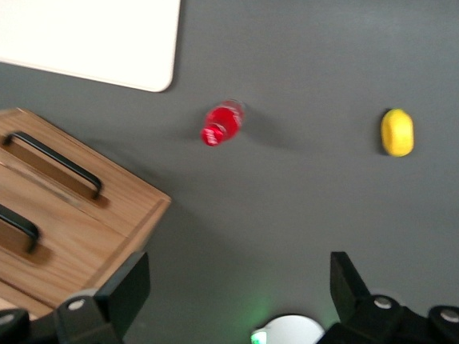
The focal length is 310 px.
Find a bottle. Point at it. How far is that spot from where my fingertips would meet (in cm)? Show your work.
Where the fingertips would meet: at (236, 258), depth ≈ 15.5 cm
Bottle: at (224, 119), depth ≈ 44.1 cm
Forward = object depth − fingertip depth = 44.1 − 15.5 = 28.6 cm
Right of the fingertips ≈ -3.5 cm
Down from the fingertips ≈ -10.0 cm
Total distance = √(forward² + right² + down²) = √(28.6² + (-3.5)² + (-10.0)²) = 30.5 cm
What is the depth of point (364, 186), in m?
0.600
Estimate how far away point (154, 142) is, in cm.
59.4
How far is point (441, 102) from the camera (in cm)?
54.5
